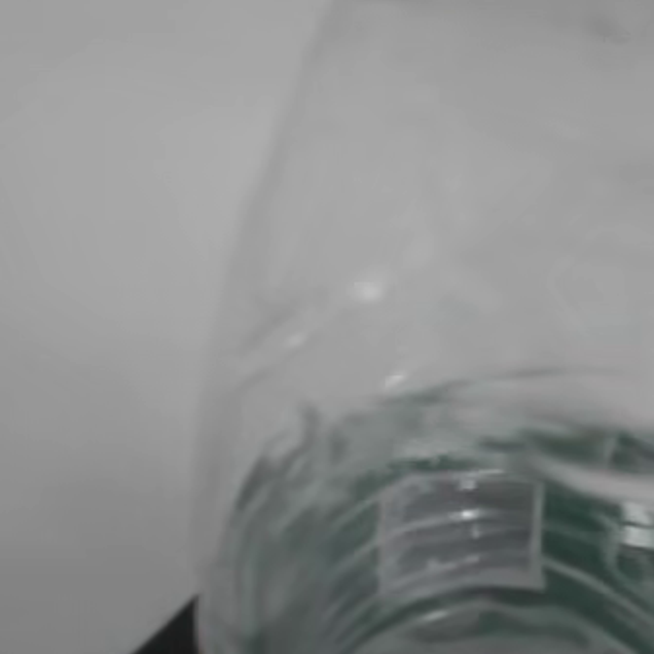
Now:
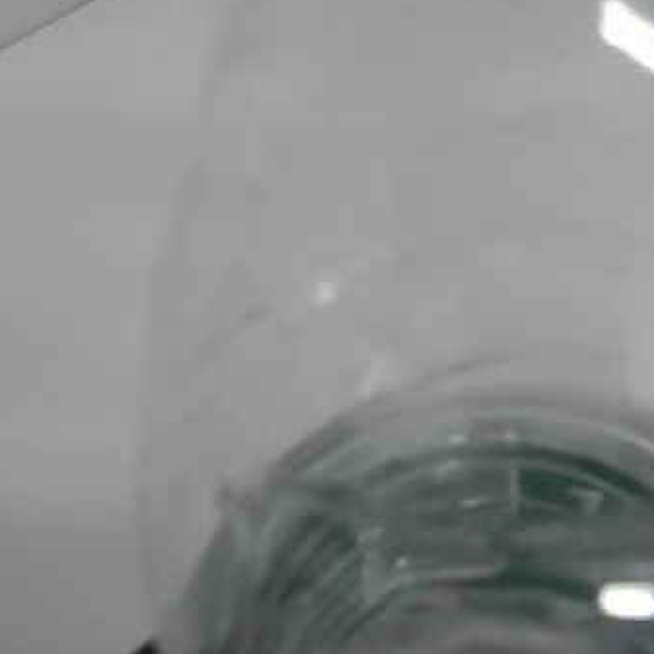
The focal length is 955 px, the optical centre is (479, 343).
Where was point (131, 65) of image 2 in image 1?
[68, 23]
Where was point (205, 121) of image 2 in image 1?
[140, 87]
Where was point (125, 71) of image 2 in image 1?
[61, 27]
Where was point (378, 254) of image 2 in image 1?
[301, 233]
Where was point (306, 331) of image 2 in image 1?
[226, 290]
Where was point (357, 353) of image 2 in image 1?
[273, 316]
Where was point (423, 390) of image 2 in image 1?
[333, 356]
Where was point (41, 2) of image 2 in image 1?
out of view
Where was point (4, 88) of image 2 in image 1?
out of view
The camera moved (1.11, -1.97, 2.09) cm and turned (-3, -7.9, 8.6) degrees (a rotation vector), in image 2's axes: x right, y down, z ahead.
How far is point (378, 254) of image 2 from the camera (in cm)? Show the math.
In image 1: (301, 233)
Lens distortion: small
Without the rotation = (301, 233) rotated by (3, 7.9, -8.6) degrees = (416, 202)
Disparity in y = 202 - 254 = -52 px
Pixels from centre = 202 - 343 = -141 px
Depth = (focal length × move down - pixels from centre × move ahead) / disparity = (955 × (-1.97) - (-141) × 2.09) / (-52) = (-1881.35 - (-294.69)) / (-52) = -1586.66 / (-52) = 30.5 cm
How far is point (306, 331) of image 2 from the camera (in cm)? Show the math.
In image 1: (226, 290)
Lens distortion: small
Without the rotation = (226, 290) rotated by (3, 7.9, -8.6) degrees = (353, 270)
Disparity in y = 270 - 331 = -61 px
Pixels from centre = 270 - 343 = -73 px
Depth = (focal length × move down - pixels from centre × move ahead) / disparity = (955 × (-1.97) - (-73) × 2.09) / (-61) = (-1881.35 - (-152.57)) / (-61) = -1728.78 / (-61) = 28.3 cm
